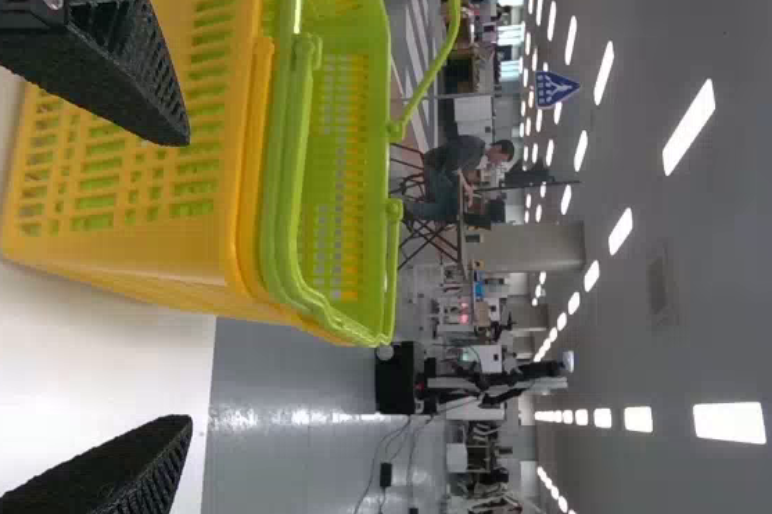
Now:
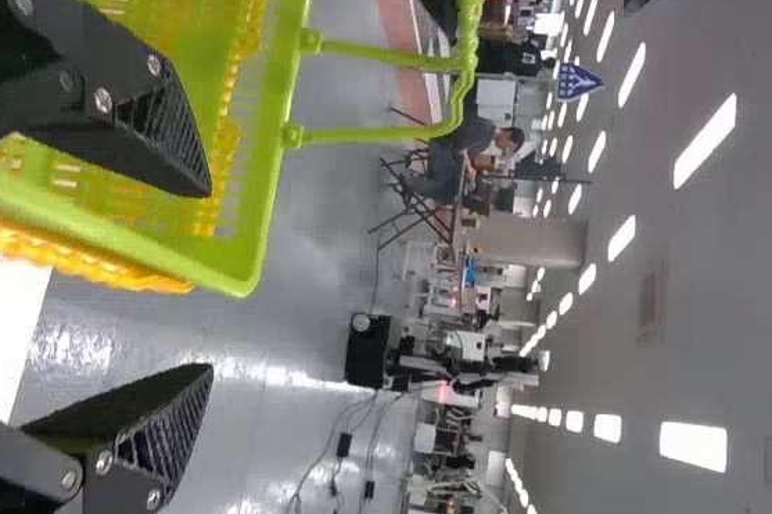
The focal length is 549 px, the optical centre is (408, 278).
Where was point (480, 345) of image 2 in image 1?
[497, 357]
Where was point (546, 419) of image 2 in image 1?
[573, 420]
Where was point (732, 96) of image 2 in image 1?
[708, 81]
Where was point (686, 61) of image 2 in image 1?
[655, 54]
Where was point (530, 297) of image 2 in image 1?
[535, 302]
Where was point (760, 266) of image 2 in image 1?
[764, 239]
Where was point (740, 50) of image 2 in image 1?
[707, 37]
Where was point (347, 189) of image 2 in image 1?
hidden
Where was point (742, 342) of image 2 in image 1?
[759, 315]
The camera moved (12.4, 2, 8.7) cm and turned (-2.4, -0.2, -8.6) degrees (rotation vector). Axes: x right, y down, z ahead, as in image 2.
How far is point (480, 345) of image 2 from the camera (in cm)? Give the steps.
In image 1: (497, 357)
Lens distortion: small
Corrected for the turn = (497, 357) rotated by (2.4, 0.2, 8.6) degrees = (487, 346)
Parallax in x = 487 - 480 = 7 px, too small to triangulate
Depth ~ 775.0 cm
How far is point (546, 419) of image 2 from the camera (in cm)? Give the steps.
In image 1: (573, 420)
Lens distortion: small
Corrected for the turn = (573, 420) rotated by (2.4, 0.2, 8.6) degrees = (552, 419)
Parallax in x = 552 - 546 = 6 px, too small to triangulate
Depth ~ 842.1 cm
